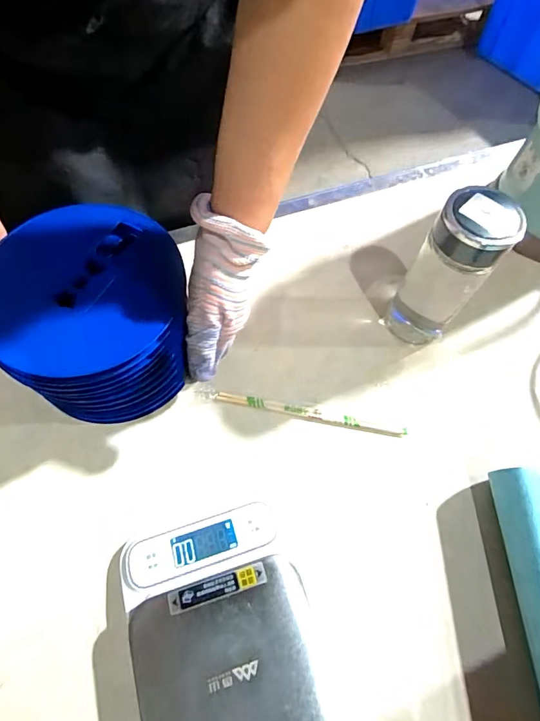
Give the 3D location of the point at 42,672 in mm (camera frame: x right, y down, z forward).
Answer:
(-184, 252, 344)

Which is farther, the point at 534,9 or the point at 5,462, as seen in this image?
the point at 534,9

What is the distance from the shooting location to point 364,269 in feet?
1.74

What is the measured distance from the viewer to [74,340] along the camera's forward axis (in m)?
0.34

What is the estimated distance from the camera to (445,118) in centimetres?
146.3

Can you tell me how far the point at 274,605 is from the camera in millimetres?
343

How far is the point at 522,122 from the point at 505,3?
0.39m

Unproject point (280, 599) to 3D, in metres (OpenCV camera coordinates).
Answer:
(0.009, 0.193, 0.345)

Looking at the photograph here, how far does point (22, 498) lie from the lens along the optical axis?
40.1 cm

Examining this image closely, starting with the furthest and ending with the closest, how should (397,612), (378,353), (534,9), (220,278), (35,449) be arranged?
(534,9), (378,353), (35,449), (397,612), (220,278)

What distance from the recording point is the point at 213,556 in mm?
369

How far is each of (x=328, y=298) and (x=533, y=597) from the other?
1.124ft

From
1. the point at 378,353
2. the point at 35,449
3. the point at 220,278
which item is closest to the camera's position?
the point at 220,278

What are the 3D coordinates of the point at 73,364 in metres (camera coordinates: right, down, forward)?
(-0.154, 0.003, 0.335)

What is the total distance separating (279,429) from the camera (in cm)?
43.9

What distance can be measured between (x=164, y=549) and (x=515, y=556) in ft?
0.99

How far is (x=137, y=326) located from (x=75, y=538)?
0.678 ft

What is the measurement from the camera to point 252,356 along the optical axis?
1.546 feet

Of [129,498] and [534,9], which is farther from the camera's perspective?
[534,9]

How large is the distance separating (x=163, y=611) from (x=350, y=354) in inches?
11.89

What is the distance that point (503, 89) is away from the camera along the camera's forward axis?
4.898 ft

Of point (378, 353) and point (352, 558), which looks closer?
point (352, 558)

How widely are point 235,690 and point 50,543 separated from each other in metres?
0.20
